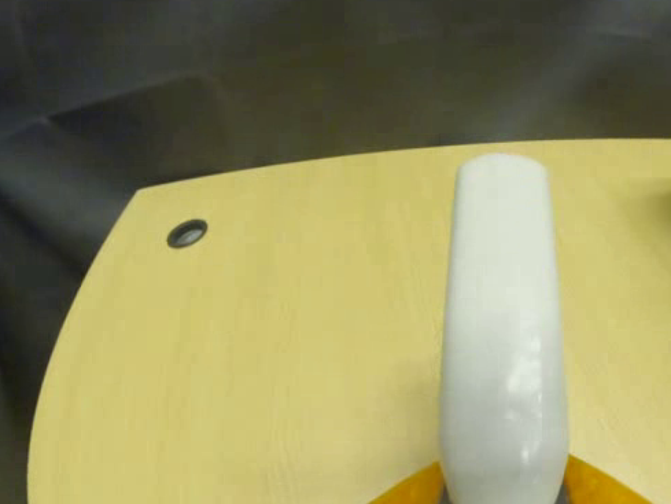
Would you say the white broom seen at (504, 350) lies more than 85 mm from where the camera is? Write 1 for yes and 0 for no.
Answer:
1
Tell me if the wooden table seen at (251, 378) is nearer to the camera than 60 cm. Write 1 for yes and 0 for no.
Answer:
1
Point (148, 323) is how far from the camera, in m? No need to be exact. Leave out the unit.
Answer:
0.43
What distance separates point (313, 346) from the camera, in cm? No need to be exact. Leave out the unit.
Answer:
37
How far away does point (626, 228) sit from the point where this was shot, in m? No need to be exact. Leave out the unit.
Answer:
0.41
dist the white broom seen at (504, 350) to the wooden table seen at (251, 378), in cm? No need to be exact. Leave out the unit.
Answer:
28
